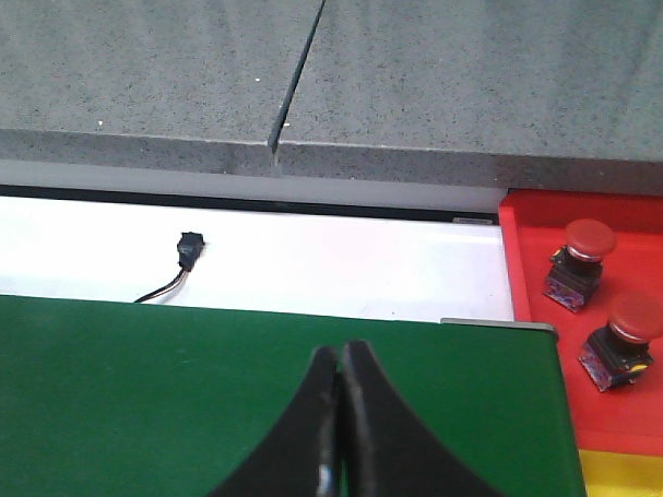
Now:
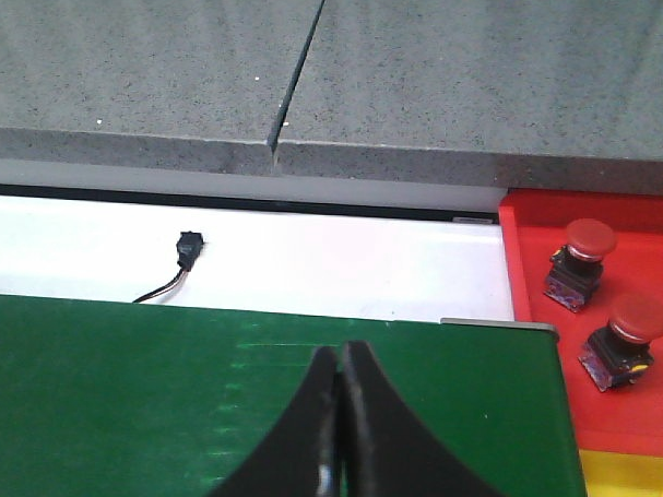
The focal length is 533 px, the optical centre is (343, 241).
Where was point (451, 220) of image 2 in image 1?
[451, 220]
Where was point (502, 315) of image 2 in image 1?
[502, 315]
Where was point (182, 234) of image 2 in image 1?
[183, 234]
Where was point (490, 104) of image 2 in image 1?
[490, 105]
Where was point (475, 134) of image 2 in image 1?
[475, 135]
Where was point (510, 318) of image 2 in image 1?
[510, 318]
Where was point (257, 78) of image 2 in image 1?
[257, 79]
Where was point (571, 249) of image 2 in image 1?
[571, 250]
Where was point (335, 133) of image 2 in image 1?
[336, 134]
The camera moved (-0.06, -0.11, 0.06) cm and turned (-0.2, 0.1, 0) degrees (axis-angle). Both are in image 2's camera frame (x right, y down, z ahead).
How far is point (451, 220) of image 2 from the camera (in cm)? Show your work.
Match in image 1: (451, 220)
Lens distortion: small
With the camera's turn undone = (451, 220) rotated by (0.2, -0.1, 0) degrees = (450, 218)
Disparity in y = 218 − 220 = -2 px, too small to triangulate
Depth by eye ≈ 54.3 cm
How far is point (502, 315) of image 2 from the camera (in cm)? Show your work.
Match in image 1: (502, 315)
Lens distortion: small
With the camera's turn undone = (502, 315) rotated by (0.2, -0.1, 0) degrees = (501, 313)
Disparity in y = 313 − 315 = -2 px, too small to triangulate
Depth by eye ≈ 46.0 cm
